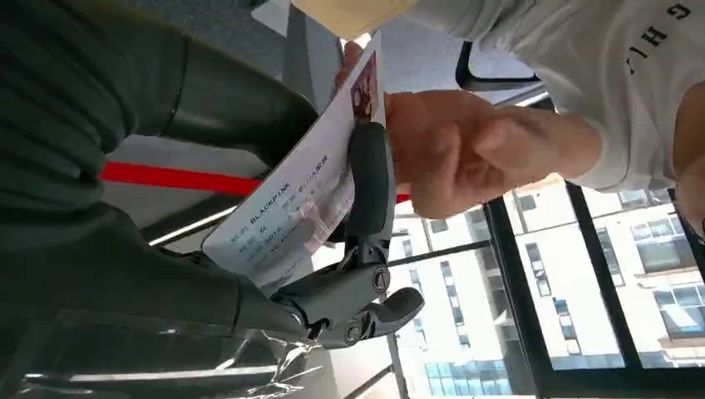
**Question:** For this image, determine the depth of the surface at <538, 357>. Use m. Reply in plain English.
**Answer:** In camera coordinates, the surface at <538, 357> has a depth of 2.75 meters.

**Question:** For this image, determine the depth of the surface at <136, 176>. Use m. Reply in plain English.
**Answer:** In camera coordinates, the surface at <136, 176> has a depth of 0.79 meters.

**Question:** For this image, determine the depth of the surface at <465, 67>. Use m. Reply in plain English.
**Answer:** In camera coordinates, the surface at <465, 67> has a depth of 1.01 meters.

